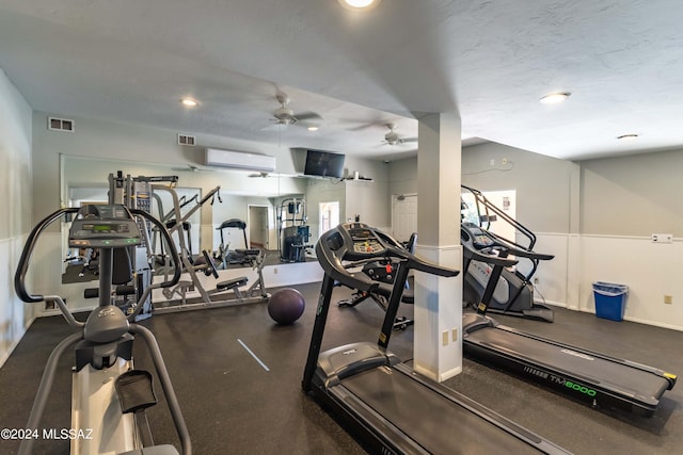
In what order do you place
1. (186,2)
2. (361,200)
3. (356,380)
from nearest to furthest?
(186,2)
(356,380)
(361,200)

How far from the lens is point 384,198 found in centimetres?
797

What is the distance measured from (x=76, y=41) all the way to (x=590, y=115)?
444 centimetres

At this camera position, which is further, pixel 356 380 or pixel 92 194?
pixel 92 194

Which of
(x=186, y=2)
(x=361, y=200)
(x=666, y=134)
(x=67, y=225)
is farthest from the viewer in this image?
(x=361, y=200)

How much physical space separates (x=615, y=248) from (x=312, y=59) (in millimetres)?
5201

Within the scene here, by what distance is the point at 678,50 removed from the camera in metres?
1.75

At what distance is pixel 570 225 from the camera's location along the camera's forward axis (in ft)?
16.4

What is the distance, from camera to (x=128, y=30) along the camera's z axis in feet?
5.35

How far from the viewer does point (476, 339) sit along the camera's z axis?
127 inches

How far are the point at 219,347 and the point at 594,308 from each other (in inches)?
208

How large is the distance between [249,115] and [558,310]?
553 centimetres

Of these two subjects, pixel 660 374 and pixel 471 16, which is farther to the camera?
pixel 660 374

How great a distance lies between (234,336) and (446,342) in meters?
2.46

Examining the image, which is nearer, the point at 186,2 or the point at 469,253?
the point at 186,2

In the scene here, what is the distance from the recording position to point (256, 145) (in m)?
6.01

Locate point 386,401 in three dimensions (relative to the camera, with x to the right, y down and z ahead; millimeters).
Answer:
(309, 1184, 2119)

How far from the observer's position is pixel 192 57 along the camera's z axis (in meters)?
1.89

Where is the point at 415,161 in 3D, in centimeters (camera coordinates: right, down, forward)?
(173, -154, 727)

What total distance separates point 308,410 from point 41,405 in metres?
1.57

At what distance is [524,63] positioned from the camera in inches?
76.0

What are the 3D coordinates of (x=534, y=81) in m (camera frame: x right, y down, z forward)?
(1.34, -1.02, 2.17)

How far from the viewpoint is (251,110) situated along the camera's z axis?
4.12 meters
